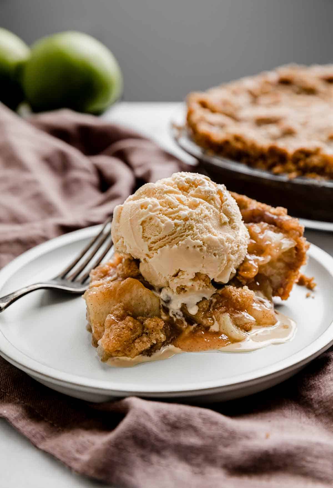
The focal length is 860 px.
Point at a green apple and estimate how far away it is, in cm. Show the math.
Position in the image: (71, 74)
Opposite edges: (23, 70), (122, 78)
Apparent size = sqrt((122 - 23)^2 + (78 - 70)^2) = 99 px
Actual size: about 7.9 cm
Depth = focal length * actual size / apparent size = 860 * 7.9 / 99 = 68.6 cm
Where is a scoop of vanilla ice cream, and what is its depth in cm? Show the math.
Position in the image: (182, 231)
Opposite edges: (112, 222), (247, 238)
Apparent size = sqrt((247 - 112)^2 + (238 - 222)^2) = 136 px
Actual size: about 5.8 cm
Depth = focal length * actual size / apparent size = 860 * 5.8 / 136 = 36.7 cm
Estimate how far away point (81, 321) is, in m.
0.378
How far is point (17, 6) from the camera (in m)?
0.938
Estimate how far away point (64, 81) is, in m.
0.680
